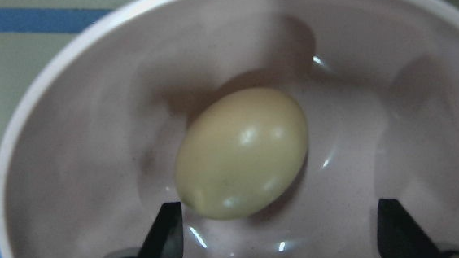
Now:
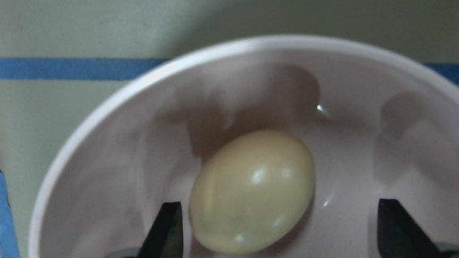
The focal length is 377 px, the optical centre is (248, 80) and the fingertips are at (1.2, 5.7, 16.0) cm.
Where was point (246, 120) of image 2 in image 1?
[239, 78]
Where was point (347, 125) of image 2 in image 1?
[349, 83]
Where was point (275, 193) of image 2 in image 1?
[265, 155]
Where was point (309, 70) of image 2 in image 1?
[310, 19]
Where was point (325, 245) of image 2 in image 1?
[321, 207]
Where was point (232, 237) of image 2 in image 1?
[220, 201]
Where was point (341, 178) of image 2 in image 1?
[340, 139]
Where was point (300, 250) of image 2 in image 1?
[294, 213]
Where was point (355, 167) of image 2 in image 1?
[356, 127]
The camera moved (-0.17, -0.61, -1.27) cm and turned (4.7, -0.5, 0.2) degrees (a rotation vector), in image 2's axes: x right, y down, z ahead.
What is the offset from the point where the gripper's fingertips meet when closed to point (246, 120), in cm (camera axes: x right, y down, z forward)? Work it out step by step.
In image 1: (239, 78)
Lens distortion: small
Corrected for the turn = (239, 78) rotated by (-4.7, 0.5, -0.2) degrees = (242, 109)
Shift in y = 109 - 120 = -11 px
Pixels from centre = 109 - 80 = 29 px
Depth = (focal length * move down - pixels from centre * move ahead) / shift = (377 * (-0.61) - 29 * (-1.27)) / (-11) = (-229.97 - (-36.83)) / (-11) = -193.14 / (-11) = 17.6 cm
Right of the camera = (x - centre x) * depth / focal length = (246 - 248) * 17.6 / 377 = -0.1 cm
Down from the camera = (y - centre y) * depth / focal length = (120 - 80) * 17.6 / 377 = 1.9 cm
From the fingertips = (right, down, depth) - fingertips = (-0.1, 1.9, 17.6) - (1.2, 5.7, 16.0) = (-1.3, -3.8, 1.6) cm
Would the fingertips close on that exact spot? no
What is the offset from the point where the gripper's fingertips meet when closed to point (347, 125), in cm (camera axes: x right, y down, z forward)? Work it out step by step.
In image 1: (349, 83)
Lens distortion: small
Corrected for the turn = (349, 83) rotated by (-4.7, 0.5, -0.2) degrees = (353, 114)
Shift in y = 114 - 125 = -11 px
Pixels from centre = 114 - 80 = 34 px
Depth = (focal length * move down - pixels from centre * move ahead) / shift = (377 * (-0.61) - 34 * (-1.27)) / (-11) = (-229.97 - (-43.18)) / (-11) = -186.79 / (-11) = 17.0 cm
Right of the camera = (x - centre x) * depth / focal length = (347 - 248) * 17.0 / 377 = 4.5 cm
Down from the camera = (y - centre y) * depth / focal length = (125 - 80) * 17.0 / 377 = 2.0 cm
From the fingertips = (right, down, depth) - fingertips = (4.5, 2.0, 17.0) - (1.2, 5.7, 16.0) = (3.3, -3.7, 1.0) cm
Would the fingertips close on that exact spot? no
